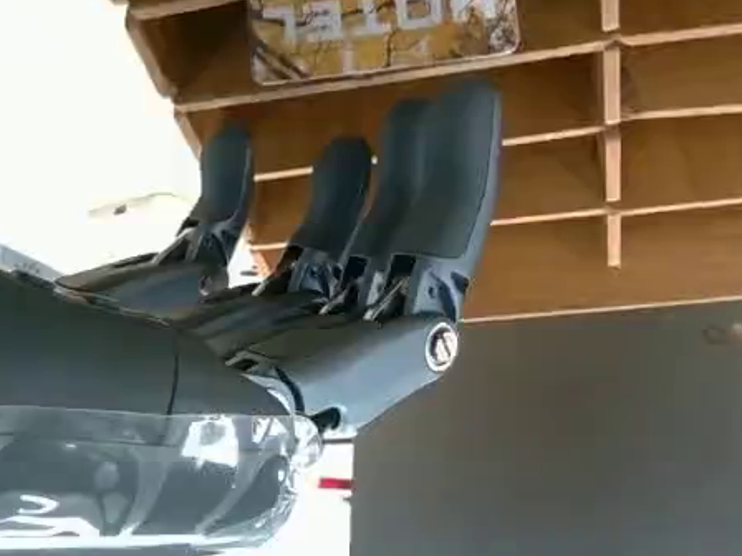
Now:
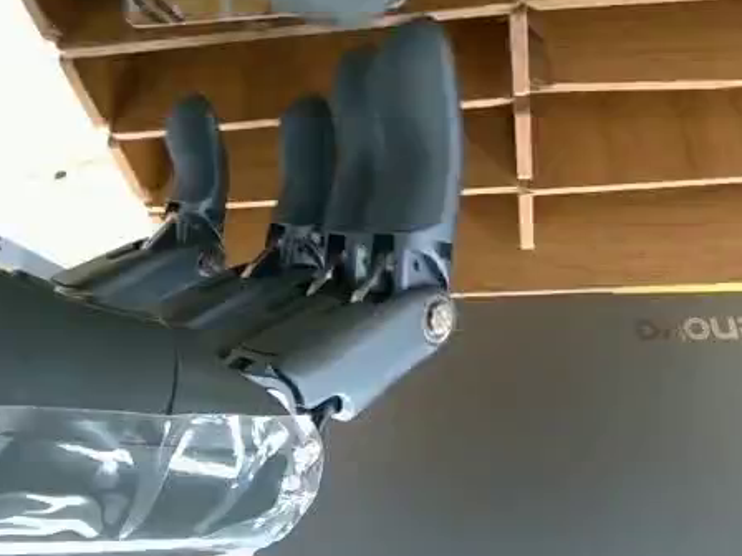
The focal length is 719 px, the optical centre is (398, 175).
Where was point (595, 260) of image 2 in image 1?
[681, 274]
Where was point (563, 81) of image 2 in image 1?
[651, 109]
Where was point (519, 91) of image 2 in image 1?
[610, 120]
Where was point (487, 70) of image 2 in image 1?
[571, 105]
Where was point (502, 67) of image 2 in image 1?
[589, 100]
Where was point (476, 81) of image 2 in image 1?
[568, 114]
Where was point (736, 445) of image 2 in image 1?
out of view
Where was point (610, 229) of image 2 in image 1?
[693, 243]
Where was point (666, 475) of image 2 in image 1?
out of view
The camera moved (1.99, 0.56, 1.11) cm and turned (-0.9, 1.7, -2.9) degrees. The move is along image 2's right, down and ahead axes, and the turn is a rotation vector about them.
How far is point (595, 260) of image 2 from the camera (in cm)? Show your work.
In image 1: (681, 274)
Lens distortion: small
Without the rotation = (681, 274) rotated by (0.9, -1.7, 2.9) degrees = (651, 275)
Parallax in x = 651 − 595 = 56 px
Pixels from centre = 651 − 398 = 253 px
Depth = (focal length × move right − pixels from centre × move ahead) ÷ parallax = (719 × 1.99 − 253 × 1.11) ÷ 56 = (1430.81 − 280.83) ÷ 56 = 1149.98 ÷ 56 = 20.5 cm
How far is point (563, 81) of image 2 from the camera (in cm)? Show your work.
In image 1: (651, 109)
Lens distortion: small
Without the rotation = (651, 109) rotated by (0.9, -1.7, 2.9) degrees = (631, 111)
Parallax in x = 631 − 563 = 68 px
Pixels from centre = 631 − 398 = 233 px
Depth = (focal length × move right − pixels from centre × move ahead) ÷ parallax = (719 × 1.99 − 233 × 1.11) ÷ 68 = (1430.81 − 258.63) ÷ 68 = 1172.18 ÷ 68 = 17.2 cm
